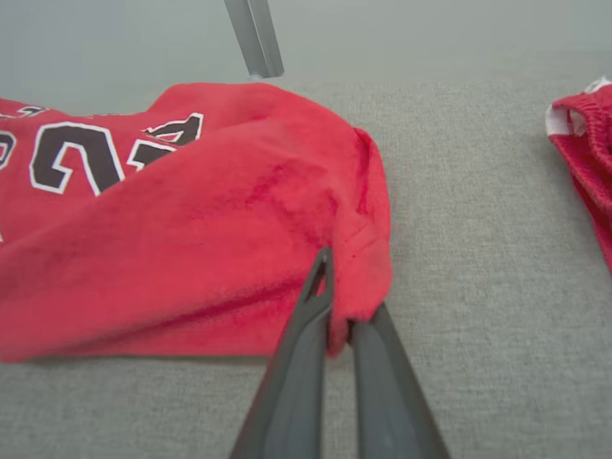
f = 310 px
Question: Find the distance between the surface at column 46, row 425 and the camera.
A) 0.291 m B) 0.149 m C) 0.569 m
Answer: B) 0.149 m

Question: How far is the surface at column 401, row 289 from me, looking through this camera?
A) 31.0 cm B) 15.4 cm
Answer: B) 15.4 cm

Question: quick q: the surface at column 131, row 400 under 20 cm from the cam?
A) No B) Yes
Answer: B) Yes

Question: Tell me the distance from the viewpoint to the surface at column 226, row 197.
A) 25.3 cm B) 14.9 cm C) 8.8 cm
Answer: B) 14.9 cm

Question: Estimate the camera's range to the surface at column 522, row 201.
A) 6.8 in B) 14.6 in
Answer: A) 6.8 in

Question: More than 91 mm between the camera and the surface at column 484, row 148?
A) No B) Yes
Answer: B) Yes

